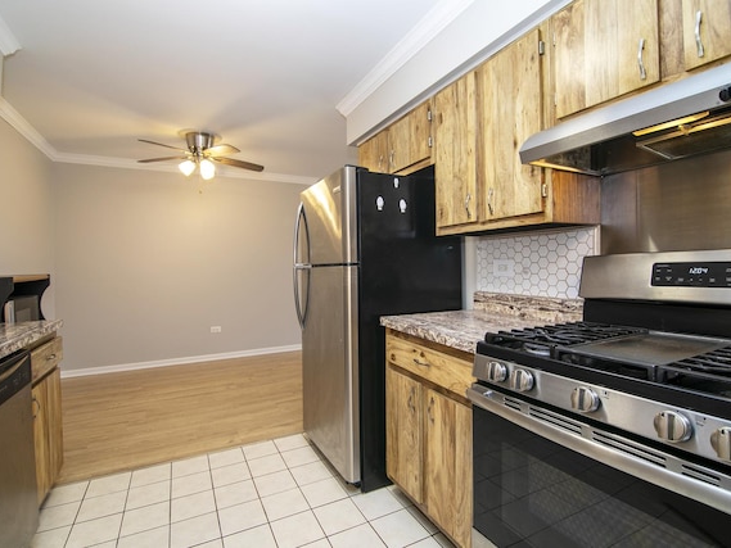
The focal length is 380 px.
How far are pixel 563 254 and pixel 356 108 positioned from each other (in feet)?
6.26

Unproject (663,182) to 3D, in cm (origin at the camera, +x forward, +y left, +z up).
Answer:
(141, -110, 34)

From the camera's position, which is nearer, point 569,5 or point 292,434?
point 569,5

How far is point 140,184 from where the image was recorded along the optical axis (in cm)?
459

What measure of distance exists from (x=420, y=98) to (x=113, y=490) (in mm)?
2821

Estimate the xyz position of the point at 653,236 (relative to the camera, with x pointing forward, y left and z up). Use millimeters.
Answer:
(1440, -1084, 141)

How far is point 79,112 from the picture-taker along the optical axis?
3135 mm

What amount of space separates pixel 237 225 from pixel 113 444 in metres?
3.06

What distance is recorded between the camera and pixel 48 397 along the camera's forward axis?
198cm

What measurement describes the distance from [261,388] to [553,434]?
3302 millimetres

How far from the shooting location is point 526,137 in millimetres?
1563

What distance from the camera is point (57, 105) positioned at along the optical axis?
3012 mm

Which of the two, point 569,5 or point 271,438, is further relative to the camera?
point 271,438

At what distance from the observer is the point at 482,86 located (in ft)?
5.84

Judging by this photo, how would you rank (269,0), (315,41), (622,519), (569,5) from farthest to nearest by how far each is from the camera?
(315,41) > (269,0) > (569,5) > (622,519)

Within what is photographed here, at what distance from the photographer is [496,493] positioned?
1.25m

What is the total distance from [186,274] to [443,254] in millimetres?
3729

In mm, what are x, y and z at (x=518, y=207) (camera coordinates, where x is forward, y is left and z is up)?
(1606, -643, 281)

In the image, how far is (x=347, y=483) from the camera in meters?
2.14

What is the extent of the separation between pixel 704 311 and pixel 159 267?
5000 millimetres

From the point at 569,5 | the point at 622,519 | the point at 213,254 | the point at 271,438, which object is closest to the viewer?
the point at 622,519

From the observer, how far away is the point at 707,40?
1.04m

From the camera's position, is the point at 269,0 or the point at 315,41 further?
the point at 315,41
